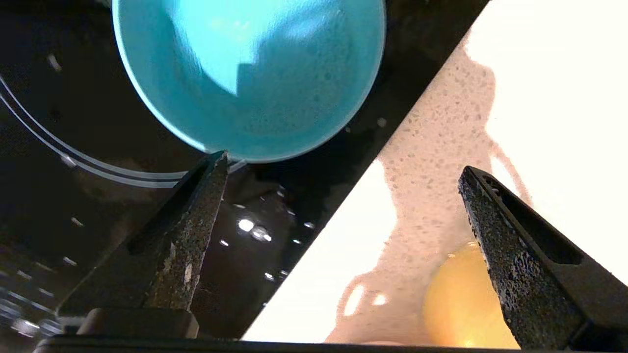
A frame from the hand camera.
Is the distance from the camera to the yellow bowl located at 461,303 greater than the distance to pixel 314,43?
yes
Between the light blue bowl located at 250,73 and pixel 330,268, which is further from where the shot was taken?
pixel 330,268
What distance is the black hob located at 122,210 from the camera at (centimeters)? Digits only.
20.0
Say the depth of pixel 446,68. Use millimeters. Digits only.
198
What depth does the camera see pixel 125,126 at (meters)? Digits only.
0.188
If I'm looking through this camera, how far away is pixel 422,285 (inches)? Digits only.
9.3
